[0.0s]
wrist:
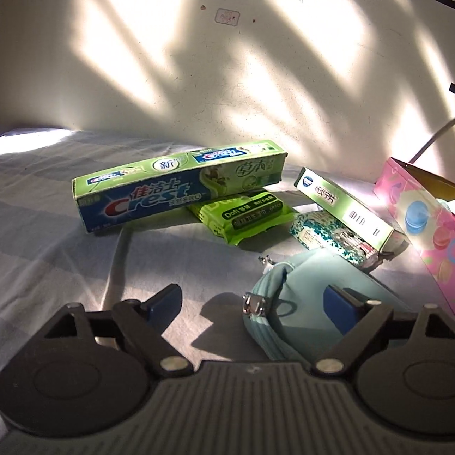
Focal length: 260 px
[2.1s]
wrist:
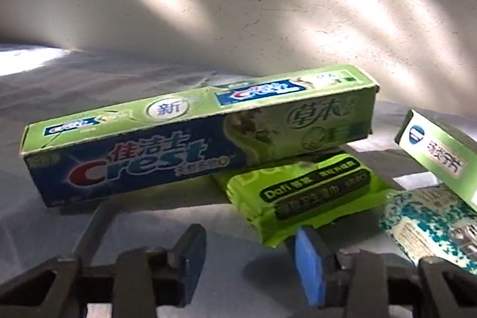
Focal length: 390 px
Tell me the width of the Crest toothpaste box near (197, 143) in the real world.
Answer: 4.9 centimetres
